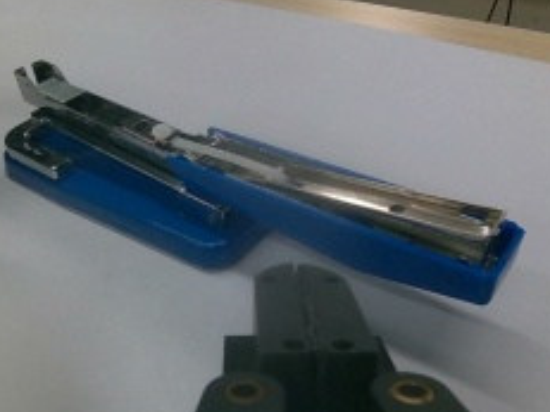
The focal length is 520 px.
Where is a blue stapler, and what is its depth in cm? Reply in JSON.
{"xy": [196, 191], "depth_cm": 18.3}
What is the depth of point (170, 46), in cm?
33.3
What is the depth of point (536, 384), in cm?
14.3
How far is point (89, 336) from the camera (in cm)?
16.7
